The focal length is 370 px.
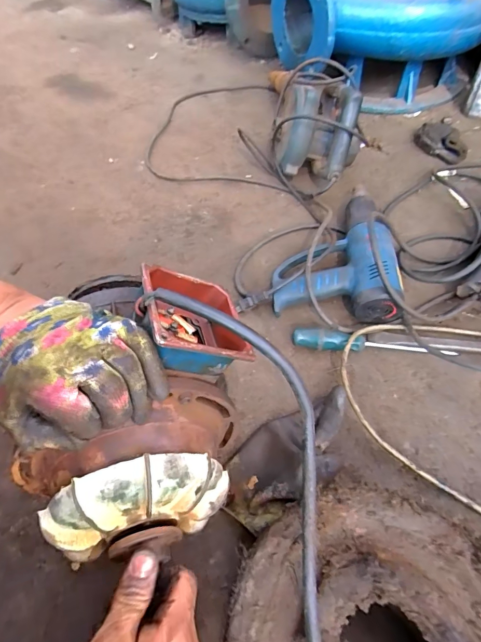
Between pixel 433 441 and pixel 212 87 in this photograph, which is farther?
pixel 212 87

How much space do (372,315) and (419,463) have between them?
19.8 centimetres

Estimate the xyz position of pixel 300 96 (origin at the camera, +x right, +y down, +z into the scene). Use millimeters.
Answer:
(105, -396, 630)

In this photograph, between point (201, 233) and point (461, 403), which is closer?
point (461, 403)

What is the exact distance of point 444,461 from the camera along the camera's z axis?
43.7 cm

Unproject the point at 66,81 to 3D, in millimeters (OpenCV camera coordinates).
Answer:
(-494, -681, 1018)

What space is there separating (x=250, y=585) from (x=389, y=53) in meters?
0.915

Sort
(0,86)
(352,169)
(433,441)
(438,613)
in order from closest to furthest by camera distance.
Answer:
(438,613)
(433,441)
(352,169)
(0,86)

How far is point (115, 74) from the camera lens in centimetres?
103.3

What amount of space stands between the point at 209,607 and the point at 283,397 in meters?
0.234

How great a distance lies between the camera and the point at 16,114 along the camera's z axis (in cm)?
93.0

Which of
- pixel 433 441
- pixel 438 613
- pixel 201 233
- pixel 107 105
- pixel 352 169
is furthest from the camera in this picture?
pixel 107 105

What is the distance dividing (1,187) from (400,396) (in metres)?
0.859

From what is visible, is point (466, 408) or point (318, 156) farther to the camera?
point (318, 156)

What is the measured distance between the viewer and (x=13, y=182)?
77.5 cm

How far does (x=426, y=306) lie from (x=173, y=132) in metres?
0.674

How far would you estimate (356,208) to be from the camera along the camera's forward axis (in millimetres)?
594

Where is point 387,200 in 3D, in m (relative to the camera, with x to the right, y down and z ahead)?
(0.277, -0.227, 0.681)

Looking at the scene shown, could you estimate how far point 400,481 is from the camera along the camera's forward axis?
43.1 centimetres

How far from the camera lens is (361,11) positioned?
70.1 cm

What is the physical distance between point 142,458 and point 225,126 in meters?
0.790

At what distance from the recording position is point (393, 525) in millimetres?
352

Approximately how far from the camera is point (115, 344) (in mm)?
269
